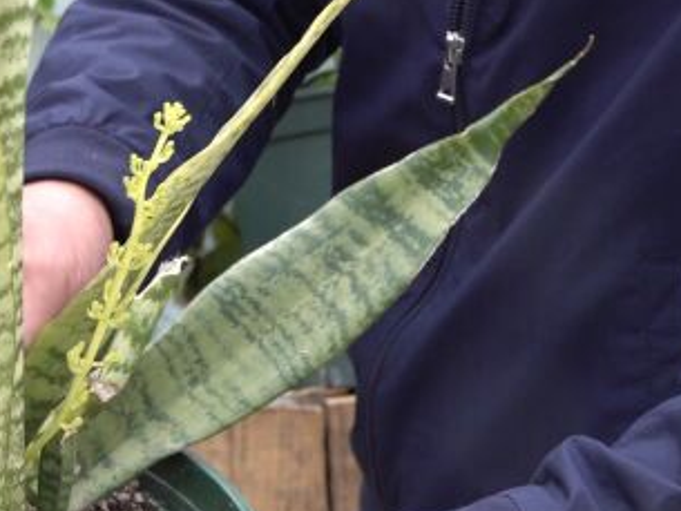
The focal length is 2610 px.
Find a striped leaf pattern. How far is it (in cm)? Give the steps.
Location: (295, 302)
Edge pixels: (72, 498), (586, 47)
Apparent size = √((586 - 72)² + (498 - 47)²) = 684 px
Physical size ≈ 30.6 cm
Distance from the camera = focal length · physical size / apparent size = 2610 · 30.6 / 684 = 116.8 cm
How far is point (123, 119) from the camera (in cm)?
150.5
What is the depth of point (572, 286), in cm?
156.7
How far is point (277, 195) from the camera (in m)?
2.55
